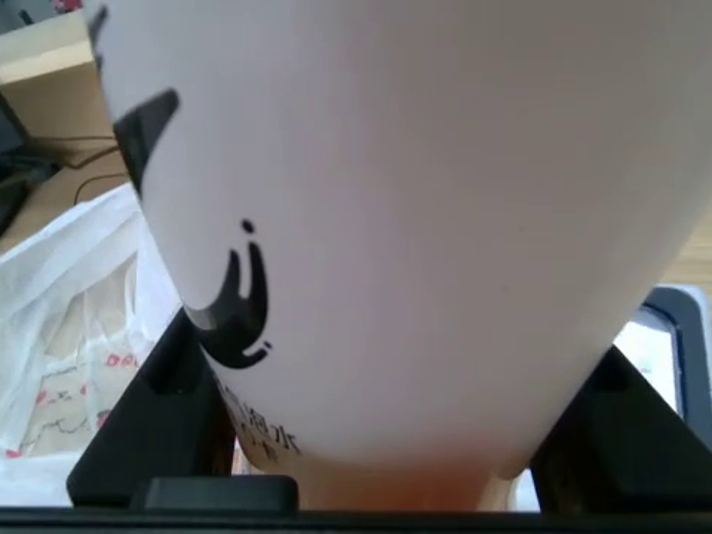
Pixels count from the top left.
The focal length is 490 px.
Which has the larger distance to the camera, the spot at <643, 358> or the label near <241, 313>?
The spot at <643, 358>.
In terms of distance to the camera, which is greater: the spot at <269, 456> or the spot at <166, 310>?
The spot at <166, 310>.
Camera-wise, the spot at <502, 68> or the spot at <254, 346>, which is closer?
The spot at <502, 68>.
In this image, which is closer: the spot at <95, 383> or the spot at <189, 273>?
The spot at <189, 273>.
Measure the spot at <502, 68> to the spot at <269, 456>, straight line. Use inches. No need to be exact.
3 inches.
